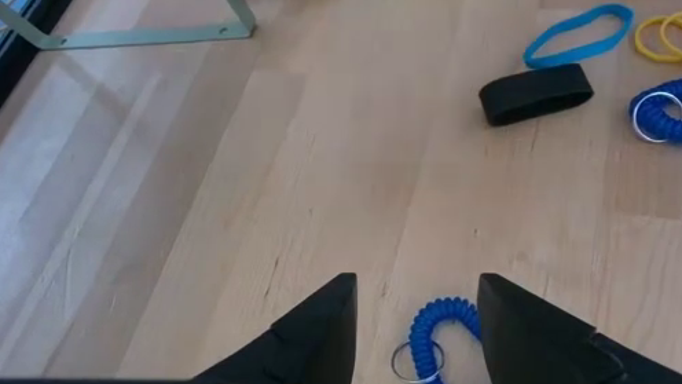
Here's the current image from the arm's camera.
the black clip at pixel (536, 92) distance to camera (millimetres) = 233
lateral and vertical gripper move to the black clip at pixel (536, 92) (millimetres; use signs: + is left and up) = (-74, +37)
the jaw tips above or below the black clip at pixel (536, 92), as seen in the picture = below
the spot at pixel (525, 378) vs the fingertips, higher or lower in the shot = lower
